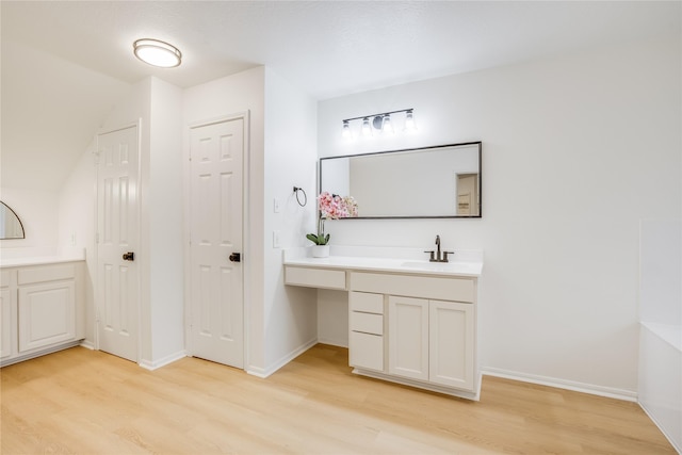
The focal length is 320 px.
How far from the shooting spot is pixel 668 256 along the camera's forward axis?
2055 mm

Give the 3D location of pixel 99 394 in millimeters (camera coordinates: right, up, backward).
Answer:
(-1678, -1163, -2197)

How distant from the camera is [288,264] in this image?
8.79ft

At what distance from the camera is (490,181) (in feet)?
8.25

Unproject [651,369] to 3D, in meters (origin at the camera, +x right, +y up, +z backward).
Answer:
(1.92, -0.87, -1.95)

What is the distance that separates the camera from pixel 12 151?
278cm

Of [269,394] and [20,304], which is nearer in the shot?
[269,394]

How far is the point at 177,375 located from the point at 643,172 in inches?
144

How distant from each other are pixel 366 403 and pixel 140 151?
2.65 m

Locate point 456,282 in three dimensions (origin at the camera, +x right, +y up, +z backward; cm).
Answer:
(76, -36, -208)

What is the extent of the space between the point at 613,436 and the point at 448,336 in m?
0.98

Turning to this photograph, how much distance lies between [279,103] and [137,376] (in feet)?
8.04

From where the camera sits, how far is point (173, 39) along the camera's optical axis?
2.12 metres

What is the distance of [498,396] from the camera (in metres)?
2.18

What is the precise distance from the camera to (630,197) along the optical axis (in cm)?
215

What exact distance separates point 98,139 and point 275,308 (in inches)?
91.1

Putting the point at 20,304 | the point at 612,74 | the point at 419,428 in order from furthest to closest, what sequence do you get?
the point at 20,304 → the point at 612,74 → the point at 419,428

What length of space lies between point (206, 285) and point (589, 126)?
3.21m

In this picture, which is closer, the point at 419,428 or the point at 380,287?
the point at 419,428

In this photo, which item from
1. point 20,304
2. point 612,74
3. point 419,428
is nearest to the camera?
point 419,428

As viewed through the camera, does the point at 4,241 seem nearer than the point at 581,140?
No

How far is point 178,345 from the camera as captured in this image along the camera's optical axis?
2.80 meters

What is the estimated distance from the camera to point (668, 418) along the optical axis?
1753mm
